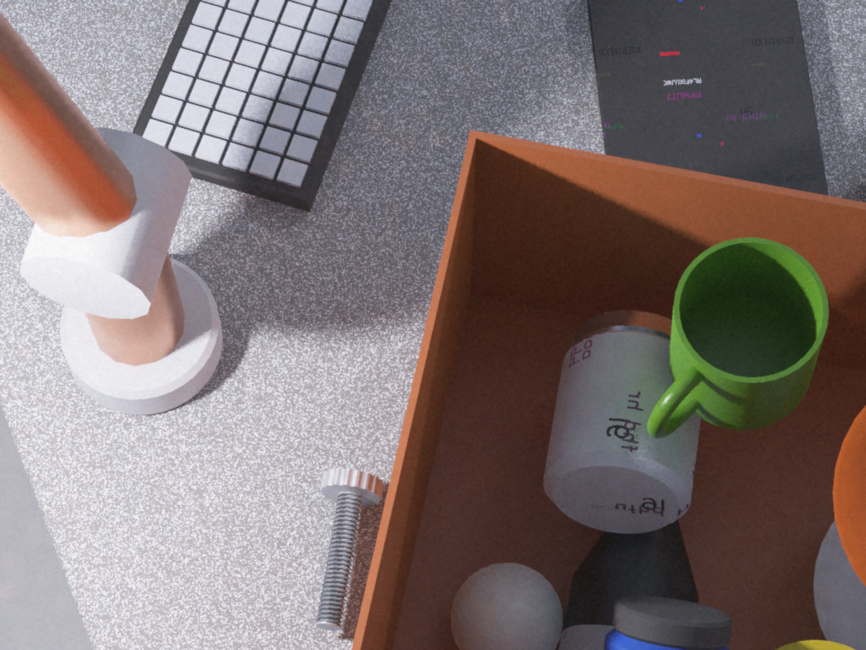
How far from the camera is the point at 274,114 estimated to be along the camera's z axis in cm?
144.9

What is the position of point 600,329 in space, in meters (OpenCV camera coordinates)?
(0.098, 0.003, 1.275)

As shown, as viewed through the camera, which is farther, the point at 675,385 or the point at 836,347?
the point at 836,347

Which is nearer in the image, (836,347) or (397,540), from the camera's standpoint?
(397,540)

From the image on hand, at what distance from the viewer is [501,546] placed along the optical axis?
1.346m

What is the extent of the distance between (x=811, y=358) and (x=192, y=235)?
0.459 metres

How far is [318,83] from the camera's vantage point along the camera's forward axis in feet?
4.784

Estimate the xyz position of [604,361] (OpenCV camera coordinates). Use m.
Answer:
(0.099, 0.021, 1.253)

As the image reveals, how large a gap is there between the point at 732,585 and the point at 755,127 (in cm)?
31.3

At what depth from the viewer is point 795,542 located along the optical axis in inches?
53.02

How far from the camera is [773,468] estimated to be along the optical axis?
53.77 inches

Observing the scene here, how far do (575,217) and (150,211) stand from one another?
0.249m

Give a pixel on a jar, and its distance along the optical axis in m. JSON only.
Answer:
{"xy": [612, 429], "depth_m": 1.223}

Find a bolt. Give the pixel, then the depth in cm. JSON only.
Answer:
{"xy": [343, 536], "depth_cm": 132.6}

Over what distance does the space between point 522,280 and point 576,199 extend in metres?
0.129

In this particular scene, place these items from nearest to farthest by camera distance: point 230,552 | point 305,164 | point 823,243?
1. point 823,243
2. point 230,552
3. point 305,164

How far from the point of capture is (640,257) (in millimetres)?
1309

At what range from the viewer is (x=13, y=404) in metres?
1.386

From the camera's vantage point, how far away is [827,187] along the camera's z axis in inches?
56.94
